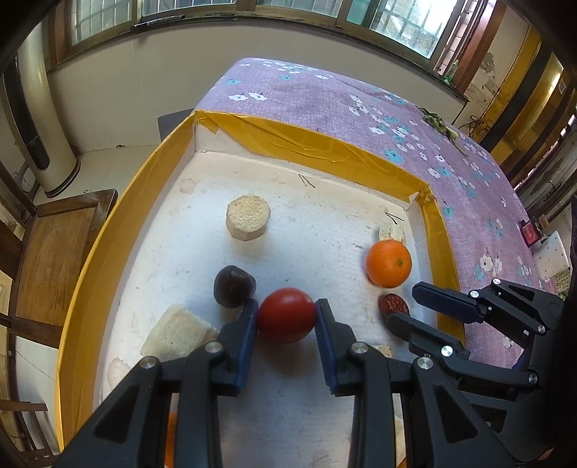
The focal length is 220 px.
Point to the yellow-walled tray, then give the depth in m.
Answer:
(324, 151), 0.175 m

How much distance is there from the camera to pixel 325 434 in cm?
9.8

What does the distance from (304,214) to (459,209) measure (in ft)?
0.803

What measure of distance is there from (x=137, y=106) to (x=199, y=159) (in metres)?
1.353

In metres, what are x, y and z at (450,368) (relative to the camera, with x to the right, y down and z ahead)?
(0.083, 0.060, 0.075)

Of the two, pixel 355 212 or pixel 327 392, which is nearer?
pixel 327 392

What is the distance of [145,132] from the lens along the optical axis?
110.7 centimetres

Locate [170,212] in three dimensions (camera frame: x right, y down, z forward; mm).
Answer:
(-82, -26, 143)

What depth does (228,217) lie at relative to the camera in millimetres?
138

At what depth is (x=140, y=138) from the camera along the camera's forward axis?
3.727 feet

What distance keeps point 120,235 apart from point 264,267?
92 mm

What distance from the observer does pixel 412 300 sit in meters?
0.158

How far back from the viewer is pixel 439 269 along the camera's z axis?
0.494ft

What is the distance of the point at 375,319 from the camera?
0.469 ft

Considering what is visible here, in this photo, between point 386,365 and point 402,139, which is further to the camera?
point 402,139

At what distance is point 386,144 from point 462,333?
0.868 ft

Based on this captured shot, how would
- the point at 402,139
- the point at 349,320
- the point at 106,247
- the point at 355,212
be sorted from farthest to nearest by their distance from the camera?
1. the point at 402,139
2. the point at 355,212
3. the point at 349,320
4. the point at 106,247

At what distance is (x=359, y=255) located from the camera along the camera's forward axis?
0.543ft
